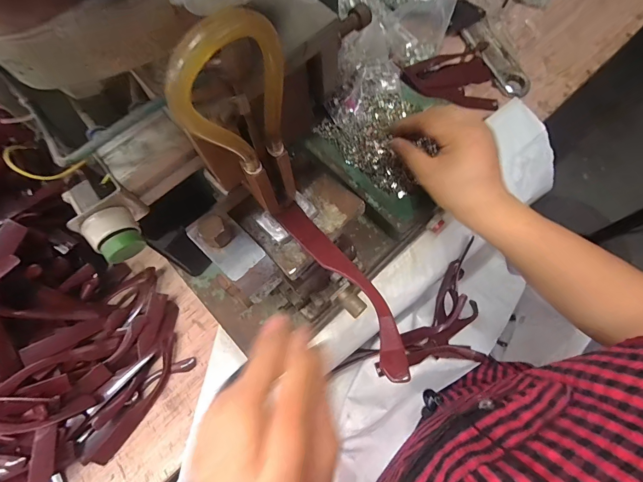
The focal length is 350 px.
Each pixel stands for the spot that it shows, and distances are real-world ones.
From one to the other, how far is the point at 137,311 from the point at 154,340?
0.038 metres

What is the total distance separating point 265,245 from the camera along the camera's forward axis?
0.255 m

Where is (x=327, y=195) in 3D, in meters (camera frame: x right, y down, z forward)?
(0.004, -0.035, 0.268)

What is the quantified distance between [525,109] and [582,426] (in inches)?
16.77

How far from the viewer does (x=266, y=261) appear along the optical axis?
0.801ft

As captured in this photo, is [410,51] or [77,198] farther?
[410,51]

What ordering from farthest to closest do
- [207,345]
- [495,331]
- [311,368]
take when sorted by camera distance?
[495,331], [207,345], [311,368]

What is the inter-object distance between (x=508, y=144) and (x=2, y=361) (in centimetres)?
62.6

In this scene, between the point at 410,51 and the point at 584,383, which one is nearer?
the point at 584,383

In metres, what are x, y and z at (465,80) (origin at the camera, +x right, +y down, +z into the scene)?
(0.217, -0.241, 0.527)

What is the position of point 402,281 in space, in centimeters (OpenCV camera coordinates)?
(10.0, 5.1, 43.5)

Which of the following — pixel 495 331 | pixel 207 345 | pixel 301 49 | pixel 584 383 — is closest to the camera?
pixel 301 49

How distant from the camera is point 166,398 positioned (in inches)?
15.39

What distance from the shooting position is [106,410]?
37.1 centimetres

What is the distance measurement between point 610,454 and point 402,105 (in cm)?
37.1

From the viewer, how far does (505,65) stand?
0.527 m

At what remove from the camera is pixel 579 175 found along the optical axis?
1.371m

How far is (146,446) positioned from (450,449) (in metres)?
0.316

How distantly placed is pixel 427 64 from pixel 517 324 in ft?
2.684

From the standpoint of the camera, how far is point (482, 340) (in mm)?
516

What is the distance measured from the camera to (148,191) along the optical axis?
184 millimetres

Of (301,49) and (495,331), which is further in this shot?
(495,331)

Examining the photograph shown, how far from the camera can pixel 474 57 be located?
53.9 cm
